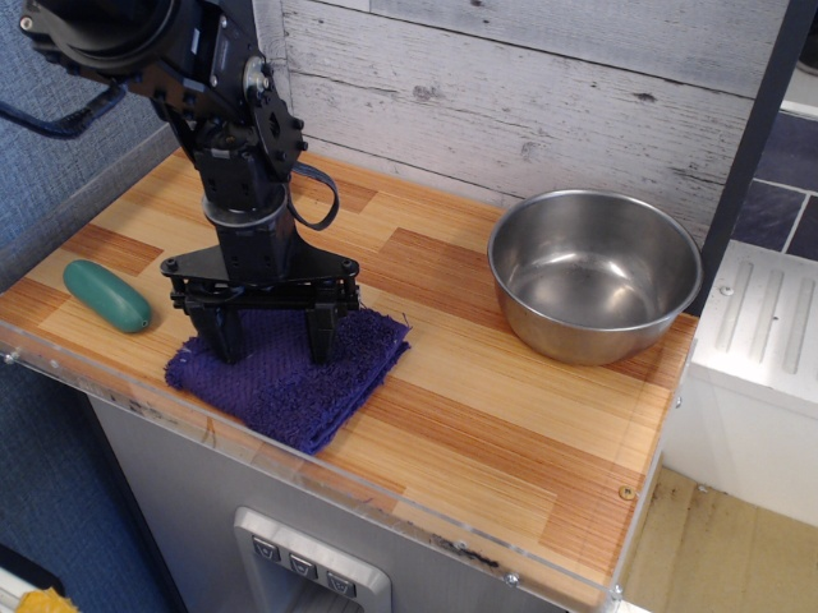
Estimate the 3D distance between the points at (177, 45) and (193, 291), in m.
0.17
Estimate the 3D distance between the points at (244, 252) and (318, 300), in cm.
4.7
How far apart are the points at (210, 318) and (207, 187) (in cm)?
8.4
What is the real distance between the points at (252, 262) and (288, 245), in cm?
2.6
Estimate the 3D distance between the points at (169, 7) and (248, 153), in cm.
9.3
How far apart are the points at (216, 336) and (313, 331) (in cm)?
5.4
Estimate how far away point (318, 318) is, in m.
0.41
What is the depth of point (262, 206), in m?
0.36
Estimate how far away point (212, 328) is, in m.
0.42
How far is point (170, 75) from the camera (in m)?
0.28
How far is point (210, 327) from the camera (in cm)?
41.7
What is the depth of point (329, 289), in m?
0.40
